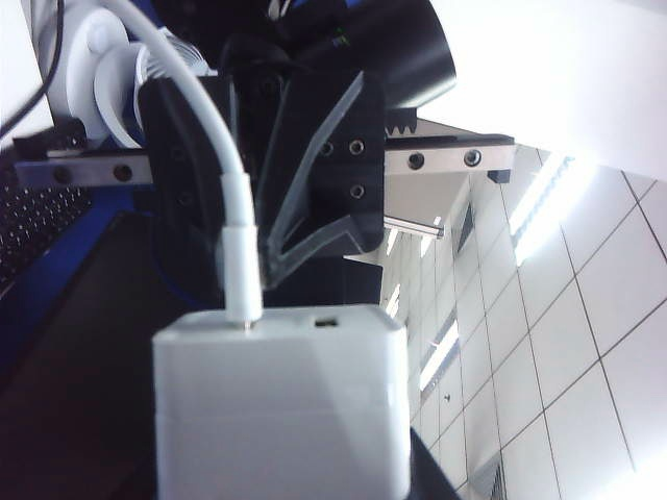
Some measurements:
- What's the camera's distance to the spot at pixel x=87, y=44?
- about 675 mm
- Using depth, how far is the spot at pixel x=87, y=44 from the spot at pixel x=4, y=291?
- about 359 mm
- When you look at this photo, can you tell me which of the two, the spot at pixel x=4, y=291 or the spot at pixel x=55, y=419, is positioned farther away from the camera that took it?
- the spot at pixel x=4, y=291
- I'd like the distance from the camera to the spot at pixel x=554, y=333.
- about 3125 mm
- Could you estimate how far the spot at pixel x=549, y=76 is from the camera?
- about 1459 mm
